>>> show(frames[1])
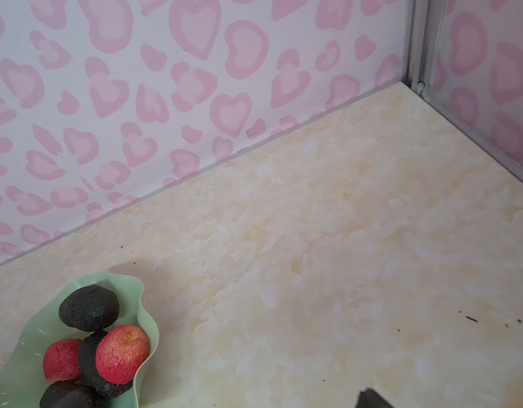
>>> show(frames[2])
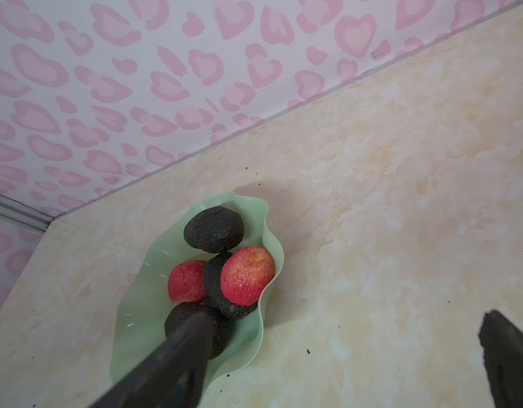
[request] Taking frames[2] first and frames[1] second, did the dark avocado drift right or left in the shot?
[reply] left
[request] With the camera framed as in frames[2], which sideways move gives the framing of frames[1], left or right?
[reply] right
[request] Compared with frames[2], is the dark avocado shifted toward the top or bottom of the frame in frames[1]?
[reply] bottom
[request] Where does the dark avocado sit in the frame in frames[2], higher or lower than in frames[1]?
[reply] higher
